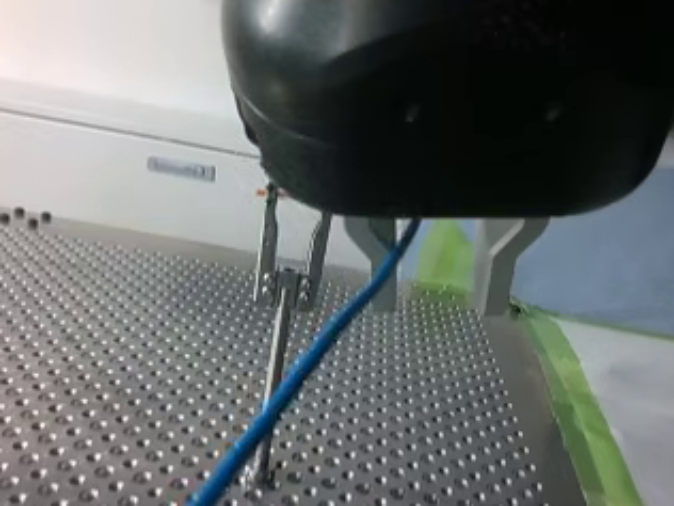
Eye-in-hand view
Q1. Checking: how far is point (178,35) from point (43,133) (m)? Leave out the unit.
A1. 0.350

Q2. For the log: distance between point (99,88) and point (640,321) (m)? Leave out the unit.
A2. 1.156

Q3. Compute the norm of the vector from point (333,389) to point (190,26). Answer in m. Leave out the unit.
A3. 1.087

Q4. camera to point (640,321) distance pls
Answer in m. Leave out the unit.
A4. 0.805

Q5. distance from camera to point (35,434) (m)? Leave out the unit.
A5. 0.382

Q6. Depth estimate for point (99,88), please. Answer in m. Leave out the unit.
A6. 1.414

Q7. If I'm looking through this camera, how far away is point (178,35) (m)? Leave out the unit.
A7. 1.373

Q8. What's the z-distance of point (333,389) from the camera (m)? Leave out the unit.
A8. 0.482

